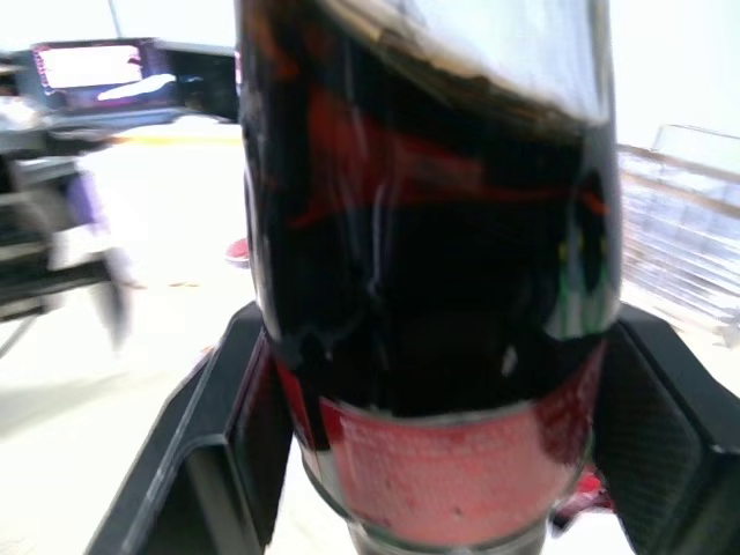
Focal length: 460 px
[request] the depth at the point at (560, 491)?
[reply] ~2.7 in
[request] Let me check the distance from the point at (560, 491) to the point at (324, 413).
[reply] ~1.5 in
[request] Please tell me the depth of the point at (542, 436) as seen from the camera.
[reply] ~2.4 in
[request] How far is the point at (501, 476) to the point at (328, 437)?
[reply] ~0.9 in
[request] Quick one: depth of the point at (501, 476)?
[reply] ~2.4 in
[request] Say the depth of the point at (639, 346).
[reply] ~2.6 in
[request] Compute the depth of the point at (596, 357) in camera coordinates.
[reply] ~2.5 in
[request] Any idea how far the point at (639, 346) is from the point at (542, 436)?
[reply] ~0.8 in
